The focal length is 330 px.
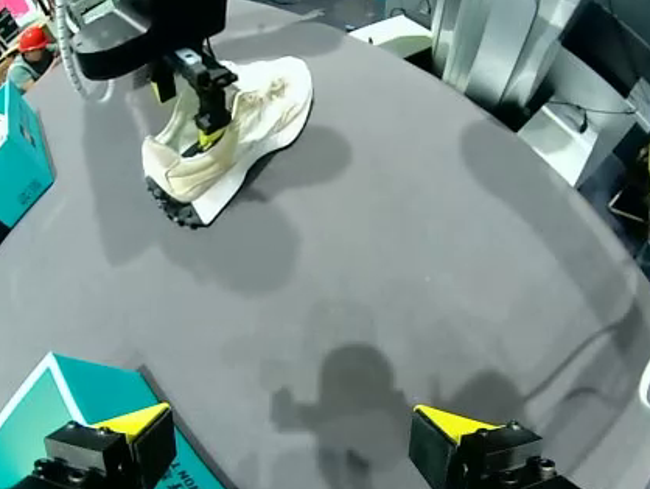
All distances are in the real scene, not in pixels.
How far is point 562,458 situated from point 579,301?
0.651ft

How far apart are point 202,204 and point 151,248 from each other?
0.086m

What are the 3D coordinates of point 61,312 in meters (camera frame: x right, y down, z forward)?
(-0.352, 0.076, 0.330)

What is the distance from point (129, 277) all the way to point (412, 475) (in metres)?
0.389

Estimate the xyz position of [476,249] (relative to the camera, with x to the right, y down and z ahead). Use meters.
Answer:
(0.178, 0.002, 0.360)

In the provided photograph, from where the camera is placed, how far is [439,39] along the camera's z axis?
2.481ft

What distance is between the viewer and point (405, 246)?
362 mm

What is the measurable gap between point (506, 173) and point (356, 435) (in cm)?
38.9

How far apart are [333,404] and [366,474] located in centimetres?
8.0

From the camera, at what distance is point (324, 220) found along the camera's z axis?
1.238ft

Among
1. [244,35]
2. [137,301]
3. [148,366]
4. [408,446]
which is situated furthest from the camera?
[244,35]

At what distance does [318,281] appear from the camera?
0.345 meters

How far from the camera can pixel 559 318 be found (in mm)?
322

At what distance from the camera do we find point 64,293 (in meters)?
0.342

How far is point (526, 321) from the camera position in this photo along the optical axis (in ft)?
1.055

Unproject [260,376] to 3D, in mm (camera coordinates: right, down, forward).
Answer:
(-64, 129, 302)

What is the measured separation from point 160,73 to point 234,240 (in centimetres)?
20.8

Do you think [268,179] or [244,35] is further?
[244,35]

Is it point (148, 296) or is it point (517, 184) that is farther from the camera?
point (517, 184)

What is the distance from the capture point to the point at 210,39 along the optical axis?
58.2 cm

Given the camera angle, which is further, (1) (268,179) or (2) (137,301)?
(1) (268,179)

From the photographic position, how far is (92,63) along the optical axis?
6.16 inches

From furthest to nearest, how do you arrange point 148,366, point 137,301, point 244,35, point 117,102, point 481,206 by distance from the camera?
1. point 244,35
2. point 117,102
3. point 481,206
4. point 137,301
5. point 148,366
